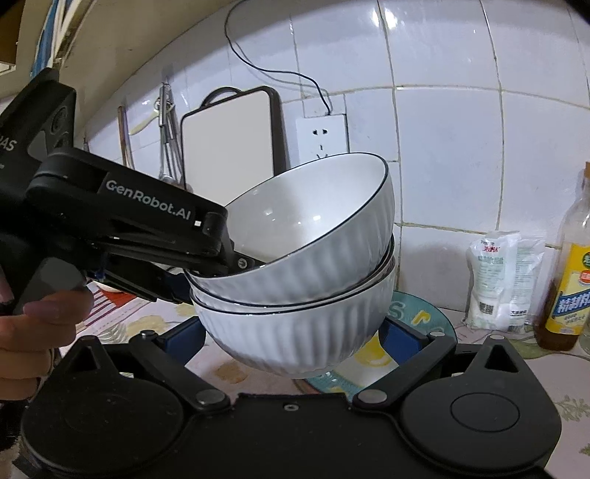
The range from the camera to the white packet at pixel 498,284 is 29.0 centimeters.
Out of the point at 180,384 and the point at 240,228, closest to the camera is the point at 180,384.
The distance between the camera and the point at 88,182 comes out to 8.0 centimeters.
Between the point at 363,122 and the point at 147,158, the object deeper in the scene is the point at 147,158.
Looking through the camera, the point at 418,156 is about 33.6 centimeters away.
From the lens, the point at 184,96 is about 53.5 centimeters away.
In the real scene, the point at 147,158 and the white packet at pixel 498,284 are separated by 89.8 centimeters, point to point.
